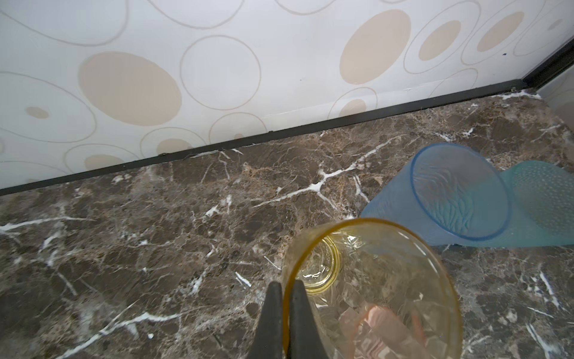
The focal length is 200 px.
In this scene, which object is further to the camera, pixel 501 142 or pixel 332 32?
pixel 501 142

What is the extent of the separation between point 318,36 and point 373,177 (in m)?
0.21

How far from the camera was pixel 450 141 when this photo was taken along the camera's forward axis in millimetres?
356

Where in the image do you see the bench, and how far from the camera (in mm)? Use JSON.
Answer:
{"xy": [155, 232], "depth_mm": 283}

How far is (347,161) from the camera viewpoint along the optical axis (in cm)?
33.5

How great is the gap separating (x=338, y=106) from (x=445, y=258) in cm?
27.8

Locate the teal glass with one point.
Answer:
[546,199]

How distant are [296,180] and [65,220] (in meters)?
0.34

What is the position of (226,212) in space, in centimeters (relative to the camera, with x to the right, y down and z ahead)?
(-8.6, 4.6, 29.7)

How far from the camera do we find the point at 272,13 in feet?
0.73

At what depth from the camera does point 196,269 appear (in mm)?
267

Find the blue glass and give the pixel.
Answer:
(459, 196)

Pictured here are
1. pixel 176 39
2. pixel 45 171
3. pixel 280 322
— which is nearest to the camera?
pixel 280 322

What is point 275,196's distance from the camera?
0.31 meters

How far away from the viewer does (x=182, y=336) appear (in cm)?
23.9

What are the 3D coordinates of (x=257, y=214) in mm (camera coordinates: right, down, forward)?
(-40, 48, 298)

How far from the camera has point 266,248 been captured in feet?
0.92

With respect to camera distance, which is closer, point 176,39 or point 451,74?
point 176,39

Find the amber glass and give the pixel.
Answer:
[376, 273]

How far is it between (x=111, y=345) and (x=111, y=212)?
0.16 m

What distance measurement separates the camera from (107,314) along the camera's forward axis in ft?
0.81
